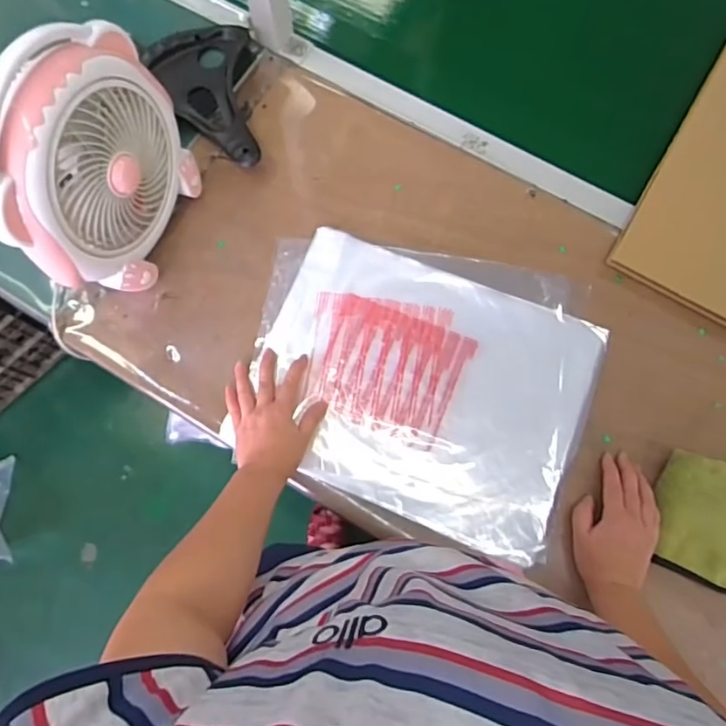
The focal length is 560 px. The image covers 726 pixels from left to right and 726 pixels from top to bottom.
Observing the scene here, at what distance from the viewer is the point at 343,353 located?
2.297ft

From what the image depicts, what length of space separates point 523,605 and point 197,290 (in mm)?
556

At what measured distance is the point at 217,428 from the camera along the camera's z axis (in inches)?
27.05

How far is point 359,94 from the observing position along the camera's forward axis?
0.804 metres

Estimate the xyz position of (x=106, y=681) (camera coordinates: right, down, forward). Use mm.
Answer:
(-122, 151, 264)

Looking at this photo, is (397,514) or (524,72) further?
(524,72)

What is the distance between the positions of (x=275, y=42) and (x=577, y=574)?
0.794 m

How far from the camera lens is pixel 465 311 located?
2.333ft

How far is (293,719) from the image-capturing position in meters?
0.215

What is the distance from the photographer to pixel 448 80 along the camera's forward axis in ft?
3.918

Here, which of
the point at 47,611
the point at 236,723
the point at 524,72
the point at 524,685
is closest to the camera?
the point at 236,723

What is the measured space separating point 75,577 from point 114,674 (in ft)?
4.160

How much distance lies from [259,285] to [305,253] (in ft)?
0.240

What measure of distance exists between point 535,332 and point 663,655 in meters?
0.369

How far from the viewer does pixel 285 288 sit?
0.726 m

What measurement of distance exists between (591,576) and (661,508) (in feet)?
0.374

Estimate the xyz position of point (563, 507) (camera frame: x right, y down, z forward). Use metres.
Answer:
(0.233, 0.167, 0.653)

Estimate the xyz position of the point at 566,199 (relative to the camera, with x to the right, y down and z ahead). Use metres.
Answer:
(0.276, -0.221, 0.756)

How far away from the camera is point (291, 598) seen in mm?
443

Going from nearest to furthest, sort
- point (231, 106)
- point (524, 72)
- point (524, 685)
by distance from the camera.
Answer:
point (524, 685) → point (231, 106) → point (524, 72)

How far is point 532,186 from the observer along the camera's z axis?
0.753 meters

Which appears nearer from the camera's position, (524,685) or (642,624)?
(524,685)

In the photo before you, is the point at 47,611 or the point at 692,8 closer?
the point at 692,8
